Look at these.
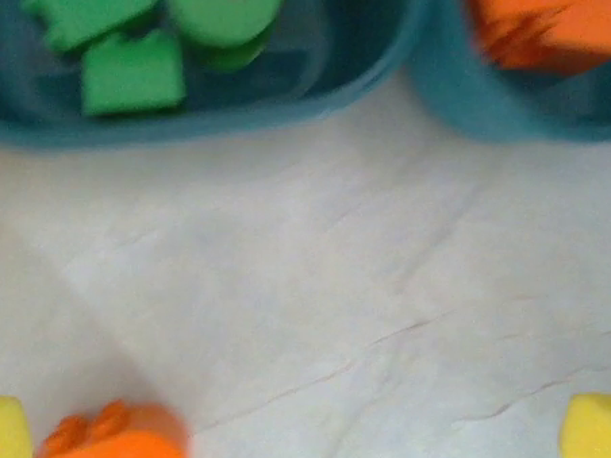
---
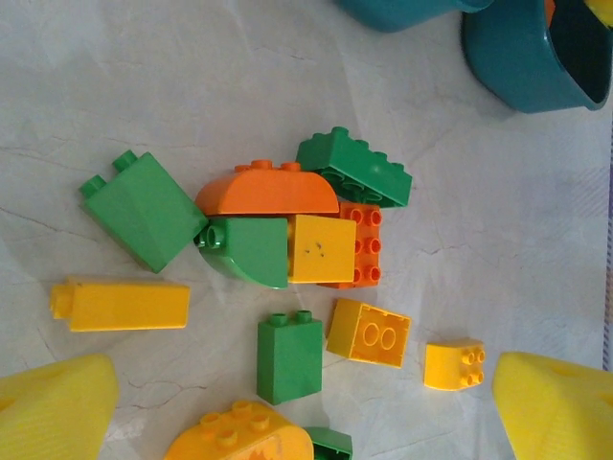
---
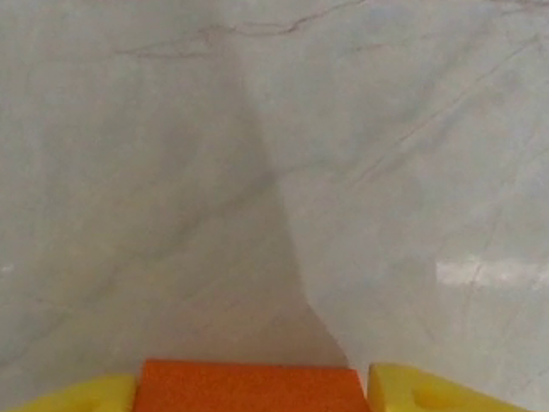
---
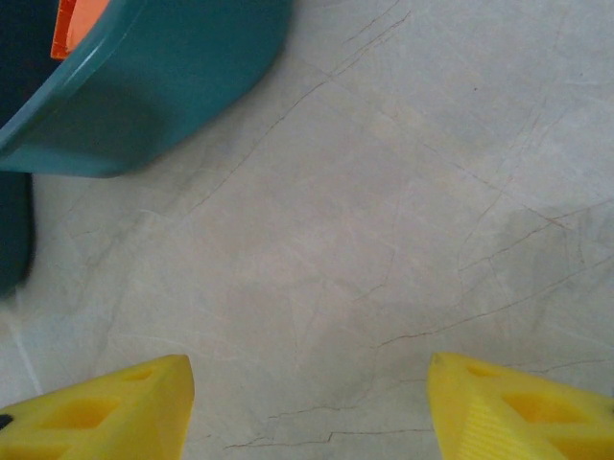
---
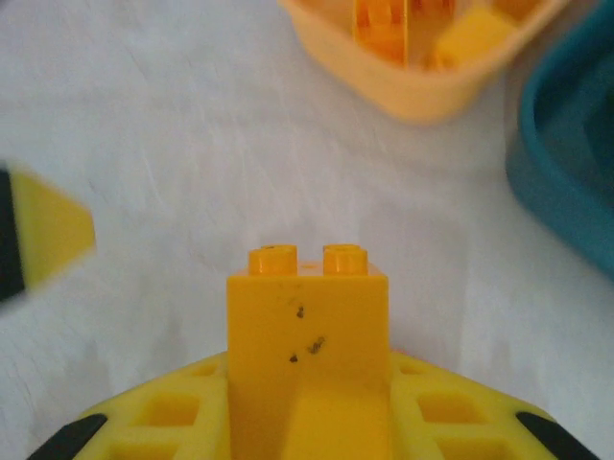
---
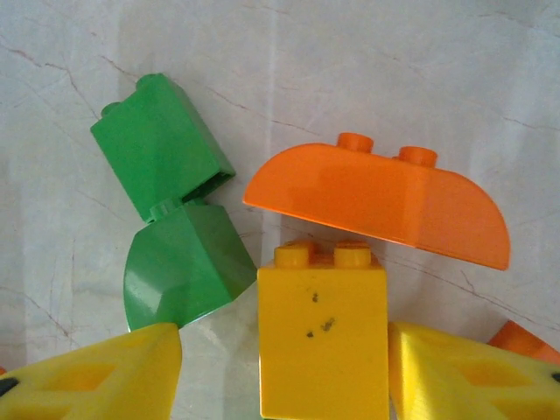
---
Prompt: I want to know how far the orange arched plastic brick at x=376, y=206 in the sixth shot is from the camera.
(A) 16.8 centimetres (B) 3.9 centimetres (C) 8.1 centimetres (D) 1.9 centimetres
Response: (C)

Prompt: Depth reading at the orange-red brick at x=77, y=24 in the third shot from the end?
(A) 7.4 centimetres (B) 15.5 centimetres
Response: (B)

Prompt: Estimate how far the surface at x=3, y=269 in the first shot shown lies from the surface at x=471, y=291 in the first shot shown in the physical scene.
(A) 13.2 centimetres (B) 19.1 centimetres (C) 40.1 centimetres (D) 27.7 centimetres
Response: (B)

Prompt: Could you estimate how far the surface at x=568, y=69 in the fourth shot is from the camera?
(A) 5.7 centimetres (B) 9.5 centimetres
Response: (B)

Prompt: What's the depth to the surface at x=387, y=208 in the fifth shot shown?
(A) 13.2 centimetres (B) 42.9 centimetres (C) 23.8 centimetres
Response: (C)

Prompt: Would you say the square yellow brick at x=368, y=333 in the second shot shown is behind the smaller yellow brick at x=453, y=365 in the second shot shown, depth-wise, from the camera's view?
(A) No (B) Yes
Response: (A)

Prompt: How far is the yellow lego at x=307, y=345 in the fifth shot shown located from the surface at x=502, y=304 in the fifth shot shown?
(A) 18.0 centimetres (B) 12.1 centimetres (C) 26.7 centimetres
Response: (A)

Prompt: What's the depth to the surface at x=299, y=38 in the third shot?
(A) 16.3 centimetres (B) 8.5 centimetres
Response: (B)

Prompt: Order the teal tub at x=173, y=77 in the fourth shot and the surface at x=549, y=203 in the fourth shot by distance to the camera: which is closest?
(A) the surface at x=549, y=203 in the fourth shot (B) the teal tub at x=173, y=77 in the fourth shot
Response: (A)

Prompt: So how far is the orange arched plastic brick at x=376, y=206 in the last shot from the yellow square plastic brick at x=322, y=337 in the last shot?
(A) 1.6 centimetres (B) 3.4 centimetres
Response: (B)

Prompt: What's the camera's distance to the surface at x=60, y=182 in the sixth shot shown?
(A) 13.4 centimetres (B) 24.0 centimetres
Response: (A)

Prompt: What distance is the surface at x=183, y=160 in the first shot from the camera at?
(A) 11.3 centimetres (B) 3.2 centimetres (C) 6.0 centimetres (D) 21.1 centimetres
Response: (D)

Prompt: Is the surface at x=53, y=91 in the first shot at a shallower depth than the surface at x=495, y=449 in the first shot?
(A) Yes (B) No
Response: (A)

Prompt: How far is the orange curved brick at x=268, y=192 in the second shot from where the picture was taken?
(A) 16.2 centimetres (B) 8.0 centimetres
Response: (A)

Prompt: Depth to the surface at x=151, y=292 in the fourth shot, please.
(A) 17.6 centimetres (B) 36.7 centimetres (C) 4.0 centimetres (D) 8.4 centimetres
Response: (A)

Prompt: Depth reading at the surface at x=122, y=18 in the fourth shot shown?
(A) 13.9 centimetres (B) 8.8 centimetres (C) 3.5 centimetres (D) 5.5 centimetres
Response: (B)

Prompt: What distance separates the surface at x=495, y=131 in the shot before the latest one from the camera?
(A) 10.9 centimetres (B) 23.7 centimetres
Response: (B)

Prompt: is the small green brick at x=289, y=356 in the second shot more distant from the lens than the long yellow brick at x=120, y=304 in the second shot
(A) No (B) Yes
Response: (B)

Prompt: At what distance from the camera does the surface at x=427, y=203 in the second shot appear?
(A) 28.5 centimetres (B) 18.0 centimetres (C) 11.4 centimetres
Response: (A)

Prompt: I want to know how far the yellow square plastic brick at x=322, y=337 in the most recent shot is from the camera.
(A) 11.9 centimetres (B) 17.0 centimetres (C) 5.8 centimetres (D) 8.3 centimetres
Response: (D)

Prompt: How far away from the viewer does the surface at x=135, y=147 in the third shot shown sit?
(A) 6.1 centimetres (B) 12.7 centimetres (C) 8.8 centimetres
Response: (C)

